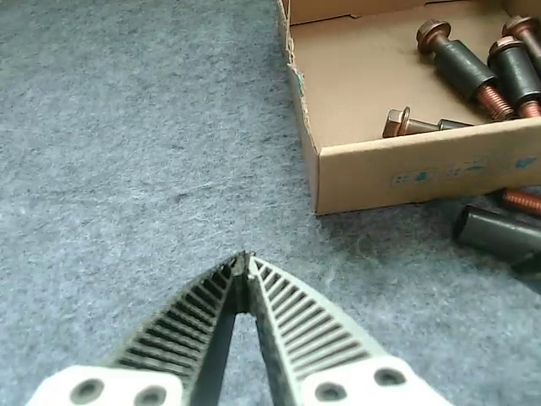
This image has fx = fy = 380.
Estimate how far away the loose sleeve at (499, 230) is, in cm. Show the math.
Actual size ≈ 1.7 cm
Edges: (492, 254), (504, 216)
Size in the image = sqrt((504 - 492)^2 + (254 - 216)^2) = 40 px
Distance from the camera = focal length * actual size / size in the image = 380 * 1.7 / 40 = 16.1 cm
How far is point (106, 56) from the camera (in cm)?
27.2
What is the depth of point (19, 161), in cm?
23.1
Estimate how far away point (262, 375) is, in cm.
15.8
